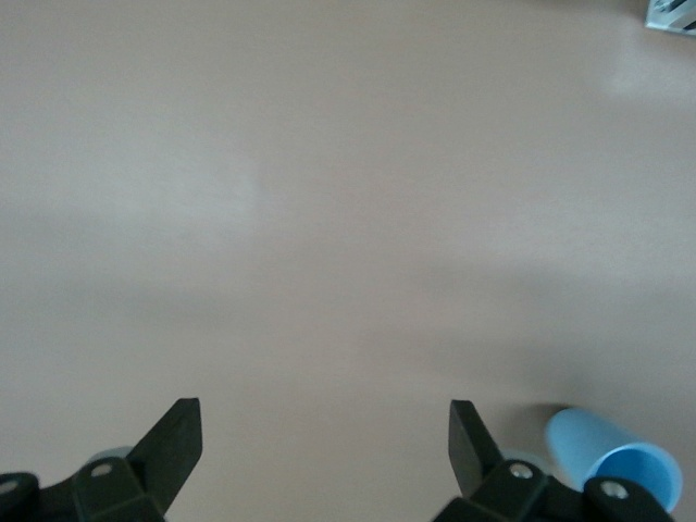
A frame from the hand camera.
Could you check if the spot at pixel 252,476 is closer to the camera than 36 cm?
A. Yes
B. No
B
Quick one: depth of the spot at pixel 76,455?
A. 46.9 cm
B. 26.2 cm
A
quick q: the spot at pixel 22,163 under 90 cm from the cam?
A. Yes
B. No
A
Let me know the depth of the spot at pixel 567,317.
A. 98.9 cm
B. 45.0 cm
B
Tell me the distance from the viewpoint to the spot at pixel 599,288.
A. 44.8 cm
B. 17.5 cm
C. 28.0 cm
A
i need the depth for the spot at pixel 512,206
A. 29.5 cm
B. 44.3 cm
B
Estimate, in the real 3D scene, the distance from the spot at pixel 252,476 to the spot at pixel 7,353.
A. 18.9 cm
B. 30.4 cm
B
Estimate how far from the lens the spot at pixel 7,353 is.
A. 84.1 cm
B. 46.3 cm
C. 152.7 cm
B
